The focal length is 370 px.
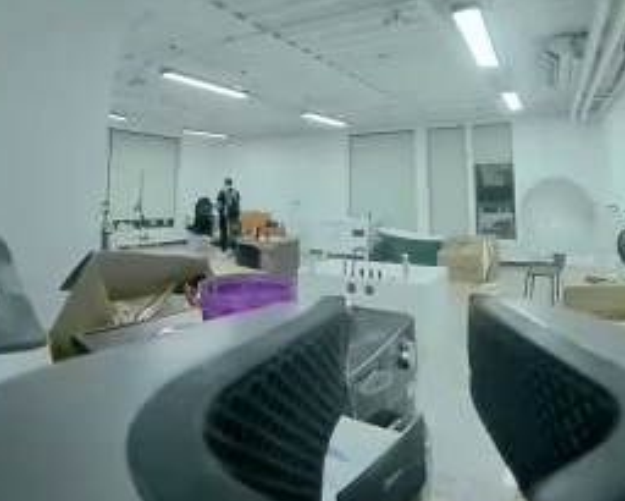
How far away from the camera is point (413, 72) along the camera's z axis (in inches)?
154.18

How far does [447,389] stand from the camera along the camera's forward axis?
9.036ft

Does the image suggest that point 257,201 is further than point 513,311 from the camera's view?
Yes

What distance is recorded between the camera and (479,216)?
5003 millimetres

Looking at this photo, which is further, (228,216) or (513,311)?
(228,216)

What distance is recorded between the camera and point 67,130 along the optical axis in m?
1.570

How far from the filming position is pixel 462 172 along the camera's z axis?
4911mm

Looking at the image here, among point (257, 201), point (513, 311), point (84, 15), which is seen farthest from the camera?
point (257, 201)

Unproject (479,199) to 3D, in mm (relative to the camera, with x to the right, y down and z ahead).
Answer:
(2379, -640, 4959)

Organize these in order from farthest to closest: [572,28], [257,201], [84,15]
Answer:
[257,201], [572,28], [84,15]

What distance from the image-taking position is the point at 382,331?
0.891 m

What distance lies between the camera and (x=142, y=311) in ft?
4.139

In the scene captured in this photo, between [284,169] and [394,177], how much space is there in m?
1.736

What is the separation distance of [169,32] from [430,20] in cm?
258.3

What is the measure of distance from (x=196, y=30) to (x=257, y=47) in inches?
24.64

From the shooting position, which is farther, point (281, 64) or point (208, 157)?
point (208, 157)

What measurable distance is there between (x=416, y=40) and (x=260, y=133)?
3.277 metres

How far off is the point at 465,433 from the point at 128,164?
210.08 inches

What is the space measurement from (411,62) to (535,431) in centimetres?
420.8

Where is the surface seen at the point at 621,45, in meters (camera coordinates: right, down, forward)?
(2.639, -1.597, 2.096)

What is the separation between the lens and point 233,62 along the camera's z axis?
3971 millimetres

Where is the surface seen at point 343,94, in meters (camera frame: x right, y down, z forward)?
(0.367, -2.124, 4.794)

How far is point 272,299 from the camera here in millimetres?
637
